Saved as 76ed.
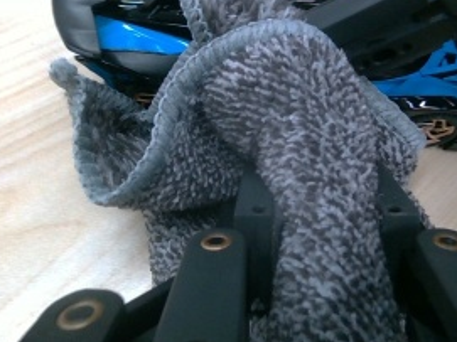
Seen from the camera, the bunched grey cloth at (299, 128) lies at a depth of 67 millimeters.
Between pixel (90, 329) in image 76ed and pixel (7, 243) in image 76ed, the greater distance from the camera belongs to pixel (7, 243) in image 76ed.
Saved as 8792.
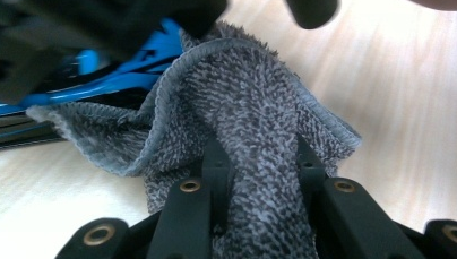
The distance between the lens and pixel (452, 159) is 150 millimeters.
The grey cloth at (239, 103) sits 73 millimeters from the camera.
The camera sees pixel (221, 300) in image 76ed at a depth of 56 millimeters.
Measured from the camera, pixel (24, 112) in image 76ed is 131 millimeters away.
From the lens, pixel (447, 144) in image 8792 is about 155 millimeters away.
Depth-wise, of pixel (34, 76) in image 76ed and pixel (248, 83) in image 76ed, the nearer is pixel (248, 83) in image 76ed.
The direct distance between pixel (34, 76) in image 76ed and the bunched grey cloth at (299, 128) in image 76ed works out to 110 millimeters.
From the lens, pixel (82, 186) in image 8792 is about 100 millimeters away.
